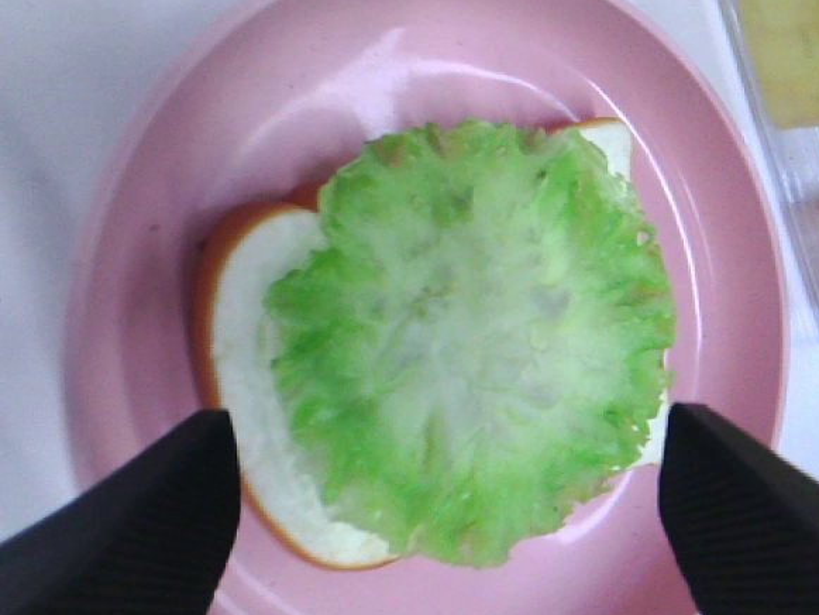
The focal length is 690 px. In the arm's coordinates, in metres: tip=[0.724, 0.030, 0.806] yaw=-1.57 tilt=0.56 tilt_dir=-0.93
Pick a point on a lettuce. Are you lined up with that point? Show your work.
Lettuce: at (474, 332)
Where the gripper would land: (355, 401)
Gap right in the picture ≈ 0.032 m
Gap up in the picture ≈ 0.014 m
Picture right, in the arm's axes = (cos(yaw), sin(yaw)) = (cos(-1.57), sin(-1.57)) = (0.001, -1.000)
Picture up, in the arm's axes = (-sin(yaw), cos(yaw)) = (1.000, 0.001)
Move = gap right × picture right + gap up × picture up = 0.032 × (0.001, -1.000) + 0.014 × (1.000, 0.001) = (0.014, -0.032) m
Target = tip + move = (0.724, 0.030) + (0.014, -0.032) = (0.738, -0.002) m
Length of the move = √(0.014² + (-0.032)²) = 0.035 m
Lined up (within 0.02 m)? 0.035 ≥ 0.02, so no
